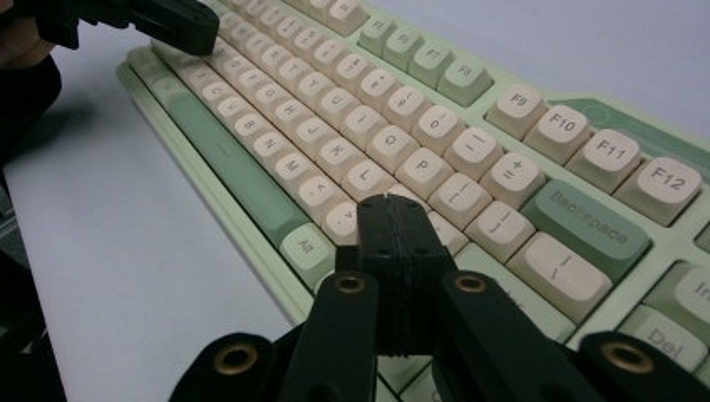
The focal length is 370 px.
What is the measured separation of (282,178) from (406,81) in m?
0.076

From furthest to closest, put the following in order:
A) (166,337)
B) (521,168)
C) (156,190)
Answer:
1. (156,190)
2. (166,337)
3. (521,168)

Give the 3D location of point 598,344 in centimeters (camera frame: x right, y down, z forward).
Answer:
(3.7, 2.2, 5.5)

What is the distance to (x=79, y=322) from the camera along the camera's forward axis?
0.173 meters

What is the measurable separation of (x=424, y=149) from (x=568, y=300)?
0.245 ft

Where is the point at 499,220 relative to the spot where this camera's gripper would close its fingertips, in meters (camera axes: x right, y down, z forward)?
(0.043, 0.000, 0.016)

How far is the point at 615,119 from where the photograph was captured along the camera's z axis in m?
0.142

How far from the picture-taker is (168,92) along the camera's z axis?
0.209m

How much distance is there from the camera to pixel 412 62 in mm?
174

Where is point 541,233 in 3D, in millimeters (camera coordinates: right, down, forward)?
(65, 11, 125)

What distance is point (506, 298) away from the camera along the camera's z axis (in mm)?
64

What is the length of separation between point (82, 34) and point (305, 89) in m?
0.277

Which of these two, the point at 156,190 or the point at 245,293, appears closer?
the point at 245,293

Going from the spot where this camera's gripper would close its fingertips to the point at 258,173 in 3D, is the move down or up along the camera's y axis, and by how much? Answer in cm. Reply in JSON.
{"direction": "up", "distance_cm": 1.9}

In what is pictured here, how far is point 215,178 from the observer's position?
0.174 m

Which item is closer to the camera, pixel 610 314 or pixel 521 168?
pixel 610 314

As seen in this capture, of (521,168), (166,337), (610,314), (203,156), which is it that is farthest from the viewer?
(203,156)

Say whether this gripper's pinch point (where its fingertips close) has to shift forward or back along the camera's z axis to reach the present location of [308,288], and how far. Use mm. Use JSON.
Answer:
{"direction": "forward", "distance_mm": 27}

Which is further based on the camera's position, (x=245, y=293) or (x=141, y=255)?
(x=141, y=255)

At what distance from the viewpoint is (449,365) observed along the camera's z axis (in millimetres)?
65

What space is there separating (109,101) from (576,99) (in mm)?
296

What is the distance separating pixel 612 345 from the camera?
0.179 feet

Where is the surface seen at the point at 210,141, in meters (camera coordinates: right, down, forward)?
(-0.072, -0.029, 0.181)

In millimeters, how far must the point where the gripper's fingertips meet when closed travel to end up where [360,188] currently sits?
38

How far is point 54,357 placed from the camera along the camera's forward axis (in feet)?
0.547

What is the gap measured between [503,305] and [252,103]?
171 mm

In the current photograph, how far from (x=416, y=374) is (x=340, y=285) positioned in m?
0.059
